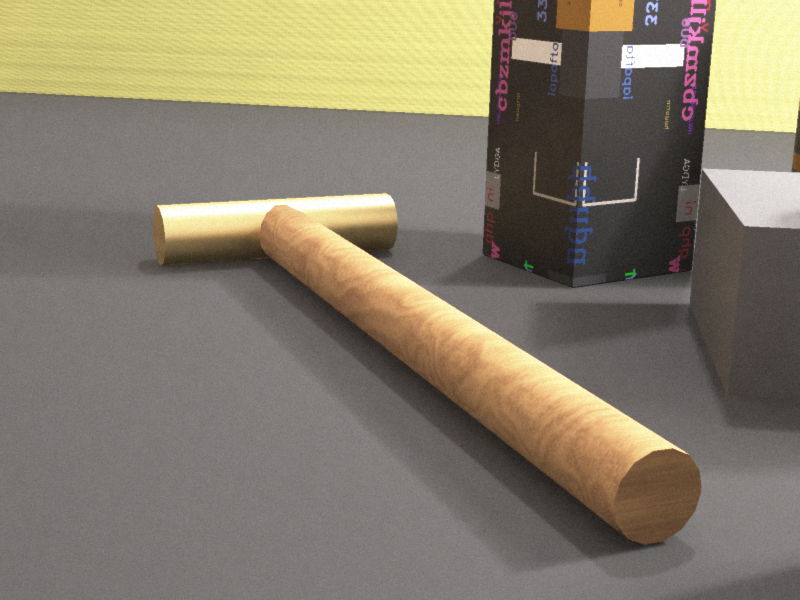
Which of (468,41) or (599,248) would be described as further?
(468,41)

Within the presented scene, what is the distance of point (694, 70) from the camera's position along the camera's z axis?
0.539 meters

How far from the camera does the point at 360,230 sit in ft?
1.884

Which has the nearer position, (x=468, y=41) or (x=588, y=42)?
(x=588, y=42)

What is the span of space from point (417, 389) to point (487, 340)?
4.1 cm

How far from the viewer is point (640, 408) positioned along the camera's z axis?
0.392 m

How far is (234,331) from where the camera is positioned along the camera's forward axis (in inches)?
18.14

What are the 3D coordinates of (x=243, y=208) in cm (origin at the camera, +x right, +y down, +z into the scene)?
(-7.1, -4.1, 55.7)

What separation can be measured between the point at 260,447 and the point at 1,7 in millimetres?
940

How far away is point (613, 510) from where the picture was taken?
0.293 meters

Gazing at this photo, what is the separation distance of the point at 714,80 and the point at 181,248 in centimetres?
64.7

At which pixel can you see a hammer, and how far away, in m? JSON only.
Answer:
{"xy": [449, 351], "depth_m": 0.378}

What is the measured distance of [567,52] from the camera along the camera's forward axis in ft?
1.695

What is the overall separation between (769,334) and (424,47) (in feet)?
2.436

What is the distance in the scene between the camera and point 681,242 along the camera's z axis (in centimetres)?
56.0

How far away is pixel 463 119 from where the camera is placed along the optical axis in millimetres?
1076

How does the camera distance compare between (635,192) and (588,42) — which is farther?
(635,192)

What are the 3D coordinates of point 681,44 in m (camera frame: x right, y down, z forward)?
(0.121, -0.110, 0.531)
